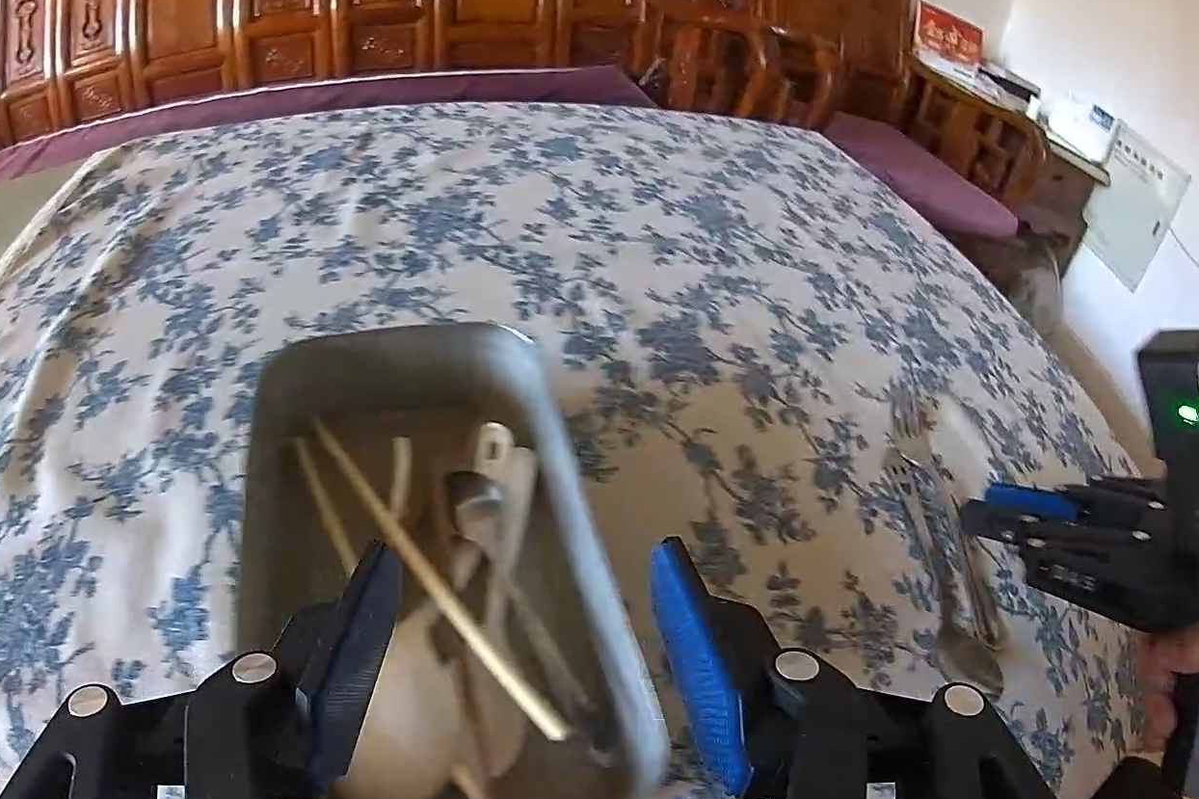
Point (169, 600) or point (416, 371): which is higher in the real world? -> point (416, 371)
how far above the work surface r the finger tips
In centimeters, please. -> ~10.6cm
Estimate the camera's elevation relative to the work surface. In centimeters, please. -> ~22.4cm
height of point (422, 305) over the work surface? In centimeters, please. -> ~0.0cm
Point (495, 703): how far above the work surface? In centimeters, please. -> ~3.1cm
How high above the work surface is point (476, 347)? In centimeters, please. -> ~4.3cm
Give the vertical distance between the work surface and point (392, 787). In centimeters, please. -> ~2.9cm
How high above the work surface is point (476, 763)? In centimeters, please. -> ~3.1cm
